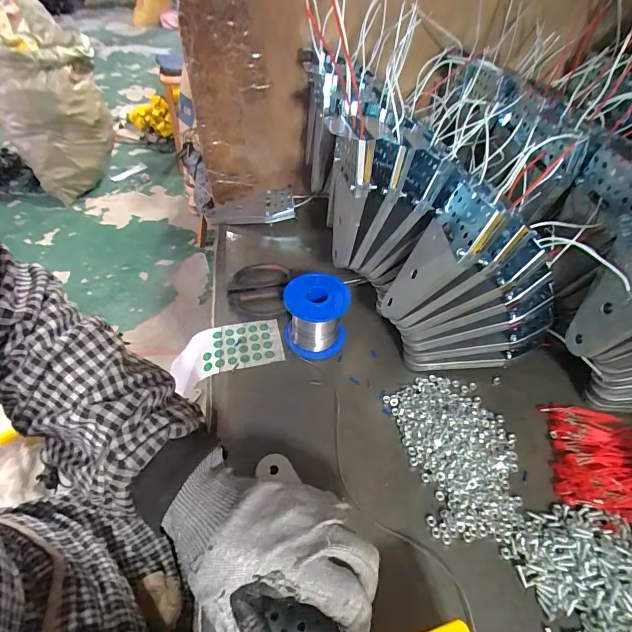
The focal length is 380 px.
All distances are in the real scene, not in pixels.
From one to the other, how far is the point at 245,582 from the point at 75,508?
287 mm

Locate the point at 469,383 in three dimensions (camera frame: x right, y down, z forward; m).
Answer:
(0.155, 0.068, 0.385)

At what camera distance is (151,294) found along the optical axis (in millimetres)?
1762

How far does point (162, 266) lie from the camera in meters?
1.81

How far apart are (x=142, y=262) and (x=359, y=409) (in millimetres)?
1756

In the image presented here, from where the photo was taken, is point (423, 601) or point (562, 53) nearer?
point (423, 601)

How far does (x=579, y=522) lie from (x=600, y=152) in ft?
0.97

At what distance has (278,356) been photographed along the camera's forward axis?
405 mm

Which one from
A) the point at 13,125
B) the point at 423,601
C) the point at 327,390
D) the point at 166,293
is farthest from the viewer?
the point at 13,125

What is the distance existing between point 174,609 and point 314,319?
31.0cm

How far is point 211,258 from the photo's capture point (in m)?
1.82

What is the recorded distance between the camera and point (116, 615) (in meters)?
0.31

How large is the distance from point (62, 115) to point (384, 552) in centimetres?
254.7

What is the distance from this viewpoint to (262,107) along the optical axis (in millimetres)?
524

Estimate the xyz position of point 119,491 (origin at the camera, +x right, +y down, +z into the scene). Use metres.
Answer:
(-0.131, 0.117, 0.253)

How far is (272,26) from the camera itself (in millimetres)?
493

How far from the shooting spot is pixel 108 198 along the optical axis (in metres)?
2.25

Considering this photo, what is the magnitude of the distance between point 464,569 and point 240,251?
1.415 feet

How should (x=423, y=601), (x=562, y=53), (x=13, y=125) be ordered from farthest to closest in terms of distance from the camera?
(x=13, y=125) → (x=562, y=53) → (x=423, y=601)

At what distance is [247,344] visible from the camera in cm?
41.2

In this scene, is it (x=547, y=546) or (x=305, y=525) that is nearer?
(x=305, y=525)

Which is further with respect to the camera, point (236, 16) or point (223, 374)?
point (236, 16)

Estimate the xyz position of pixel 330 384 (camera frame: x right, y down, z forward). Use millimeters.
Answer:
(15, 68, 379)
